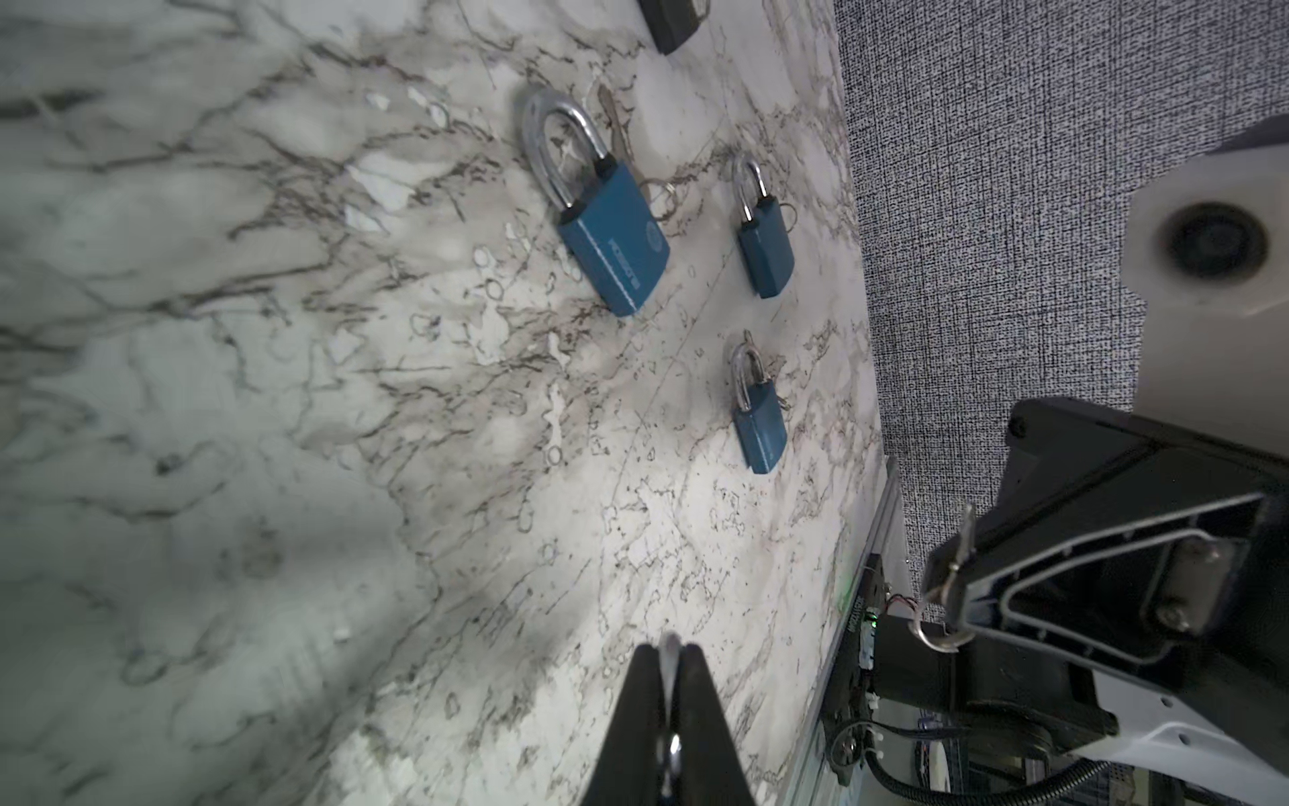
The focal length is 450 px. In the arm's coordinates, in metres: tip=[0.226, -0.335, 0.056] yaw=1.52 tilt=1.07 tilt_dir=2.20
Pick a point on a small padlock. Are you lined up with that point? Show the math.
Small padlock: at (762, 233)
Going straight down, the gripper lands at: (512, 629)
Error right in the image ~ 0.141 m
Error up in the image ~ 0.159 m
Image right, in the arm's axes = (cos(yaw), sin(yaw)) = (cos(1.52), sin(1.52)) = (0.051, 0.999)
Image up, in the arm's axes = (-sin(yaw), cos(yaw)) = (-0.999, 0.051)
Move = error right * image right + error up * image up = 0.141 * (0.051, 0.999) + 0.159 * (-0.999, 0.051) = (-0.152, 0.149) m
Target = tip + move = (0.226, -0.335) + (-0.152, 0.149) = (0.074, -0.186) m
Length of the move = sqrt((-0.152)**2 + 0.149**2) = 0.213 m
Lined up (within 0.02 m)? 0.213 >= 0.02, so no
